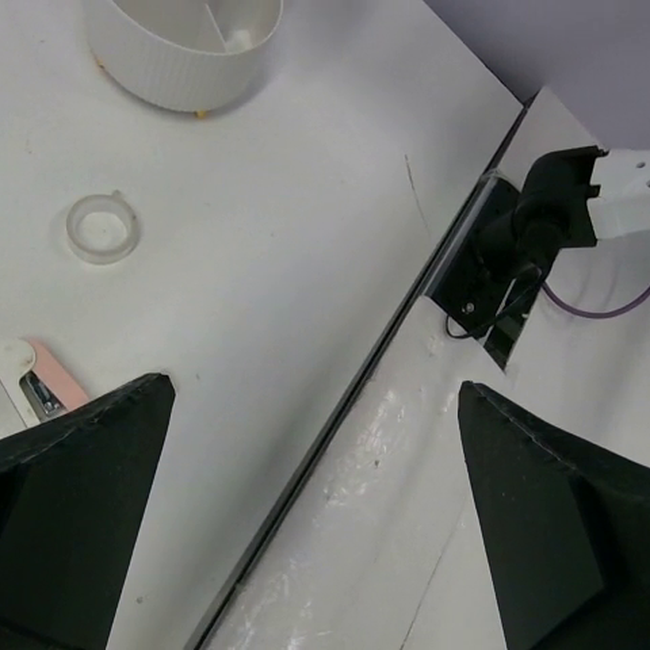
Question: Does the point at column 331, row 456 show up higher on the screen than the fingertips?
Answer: No.

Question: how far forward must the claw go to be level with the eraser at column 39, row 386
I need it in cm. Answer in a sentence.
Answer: Moving straight along its axis, the tool tip reaches the level of the eraser at column 39, row 386 after 11.1 cm.

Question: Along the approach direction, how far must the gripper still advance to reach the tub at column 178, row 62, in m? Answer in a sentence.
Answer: The gripper's remaining advance to be level with the tub at column 178, row 62 is 0.320 m.

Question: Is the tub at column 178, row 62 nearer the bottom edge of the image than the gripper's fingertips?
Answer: No.

